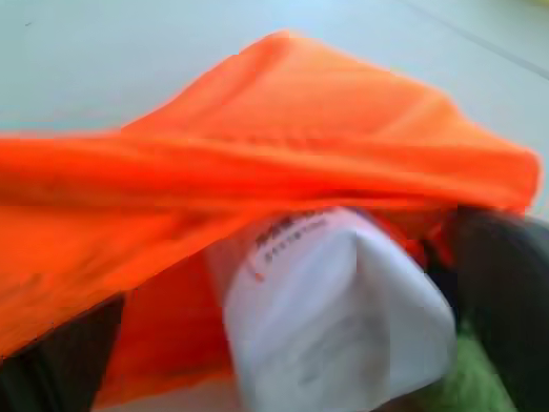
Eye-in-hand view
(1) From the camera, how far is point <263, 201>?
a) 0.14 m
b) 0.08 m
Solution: b
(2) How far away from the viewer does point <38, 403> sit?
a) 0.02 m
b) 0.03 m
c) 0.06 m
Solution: c
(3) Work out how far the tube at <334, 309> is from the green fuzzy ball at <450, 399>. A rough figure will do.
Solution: 0.04 m.
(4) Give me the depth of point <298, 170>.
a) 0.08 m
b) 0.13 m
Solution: a
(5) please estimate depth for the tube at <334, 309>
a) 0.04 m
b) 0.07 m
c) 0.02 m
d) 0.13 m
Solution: b
